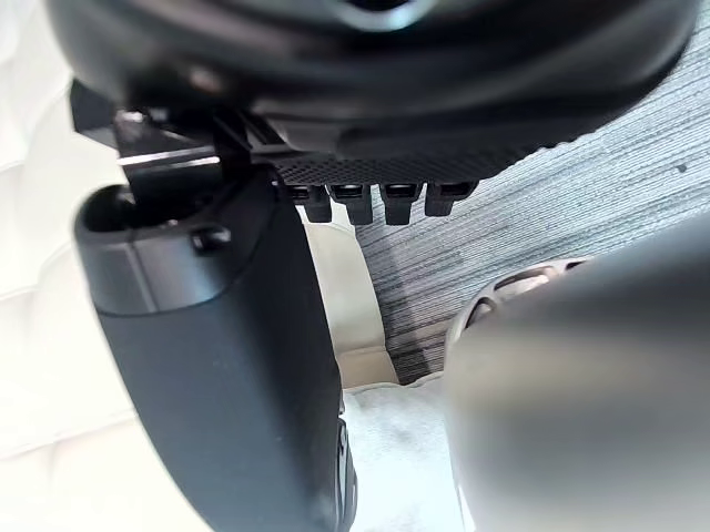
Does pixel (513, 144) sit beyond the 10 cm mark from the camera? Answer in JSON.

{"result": false}

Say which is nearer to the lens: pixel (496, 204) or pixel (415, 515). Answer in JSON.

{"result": "pixel (415, 515)"}

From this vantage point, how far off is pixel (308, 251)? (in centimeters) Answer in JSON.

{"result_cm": 7.6}

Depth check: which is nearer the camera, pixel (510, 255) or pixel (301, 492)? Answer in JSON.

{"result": "pixel (301, 492)"}

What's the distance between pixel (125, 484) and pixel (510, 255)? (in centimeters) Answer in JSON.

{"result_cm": 54.6}

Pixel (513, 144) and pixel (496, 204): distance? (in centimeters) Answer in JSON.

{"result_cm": 53.2}

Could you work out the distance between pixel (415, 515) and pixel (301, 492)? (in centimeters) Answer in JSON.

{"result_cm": 19.5}

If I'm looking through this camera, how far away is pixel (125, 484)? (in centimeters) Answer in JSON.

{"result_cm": 28.0}

